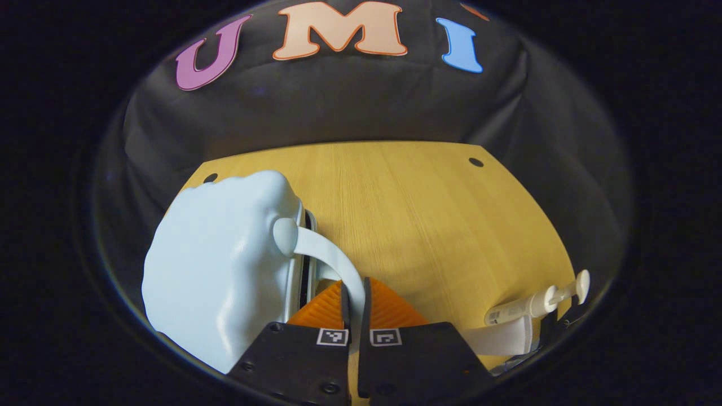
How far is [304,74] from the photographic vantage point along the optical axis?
325 mm

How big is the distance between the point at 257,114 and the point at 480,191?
659mm

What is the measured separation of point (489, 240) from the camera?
0.29 meters

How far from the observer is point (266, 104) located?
37.6 centimetres

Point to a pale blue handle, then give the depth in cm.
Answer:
[332, 261], 13.1 cm

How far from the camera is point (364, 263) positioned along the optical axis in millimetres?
269

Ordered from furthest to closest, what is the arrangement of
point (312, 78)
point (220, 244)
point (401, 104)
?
point (401, 104)
point (312, 78)
point (220, 244)

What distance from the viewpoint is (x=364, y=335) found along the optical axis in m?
0.07

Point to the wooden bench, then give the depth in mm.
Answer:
[429, 214], 338 mm

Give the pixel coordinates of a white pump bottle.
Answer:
(541, 305)

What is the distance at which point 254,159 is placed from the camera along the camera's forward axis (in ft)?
1.56

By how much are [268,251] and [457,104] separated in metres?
0.65

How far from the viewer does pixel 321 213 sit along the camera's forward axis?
339 mm

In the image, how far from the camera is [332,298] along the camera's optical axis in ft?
0.35

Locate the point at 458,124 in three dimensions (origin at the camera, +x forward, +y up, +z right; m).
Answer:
(0.508, 0.328, 0.347)

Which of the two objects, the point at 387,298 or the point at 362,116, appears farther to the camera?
the point at 362,116

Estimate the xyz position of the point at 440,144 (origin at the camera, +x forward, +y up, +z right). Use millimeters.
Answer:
(550, 245, 279)

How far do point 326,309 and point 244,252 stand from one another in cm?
7.1

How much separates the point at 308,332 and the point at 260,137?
59.0cm

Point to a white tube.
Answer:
(501,339)

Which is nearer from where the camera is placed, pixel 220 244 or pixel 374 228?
pixel 220 244
